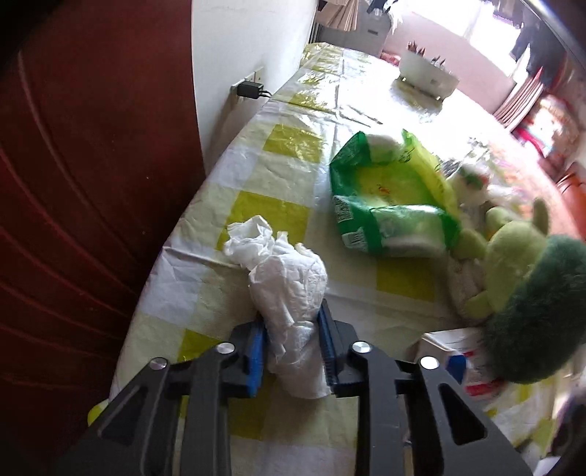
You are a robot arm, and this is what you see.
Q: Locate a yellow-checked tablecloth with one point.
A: column 264, row 205
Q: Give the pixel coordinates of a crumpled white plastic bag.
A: column 285, row 279
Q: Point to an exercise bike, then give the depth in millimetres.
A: No exercise bike in view, so I can't say.
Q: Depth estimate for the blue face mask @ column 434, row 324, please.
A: This image doesn't seem to have a blue face mask in it.
